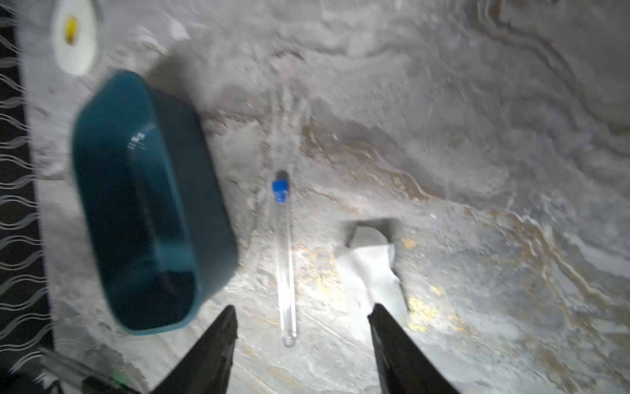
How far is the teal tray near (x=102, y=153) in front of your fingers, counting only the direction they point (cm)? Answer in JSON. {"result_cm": 20.8}
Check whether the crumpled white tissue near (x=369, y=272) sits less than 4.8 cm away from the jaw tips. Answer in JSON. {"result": false}
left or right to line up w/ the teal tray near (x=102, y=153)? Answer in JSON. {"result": "left"}
